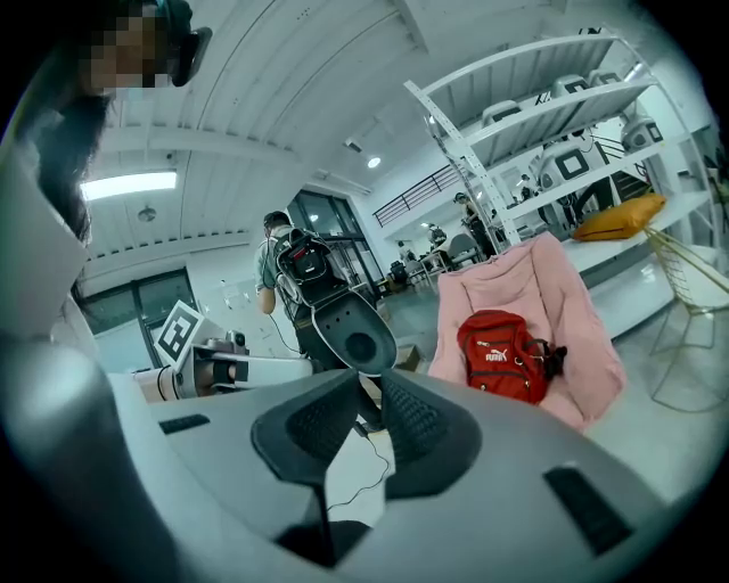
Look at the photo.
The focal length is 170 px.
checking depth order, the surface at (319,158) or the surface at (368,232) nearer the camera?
The surface at (319,158).
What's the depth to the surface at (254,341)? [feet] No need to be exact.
7 feet.
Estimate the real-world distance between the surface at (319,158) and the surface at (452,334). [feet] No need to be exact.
8 feet.
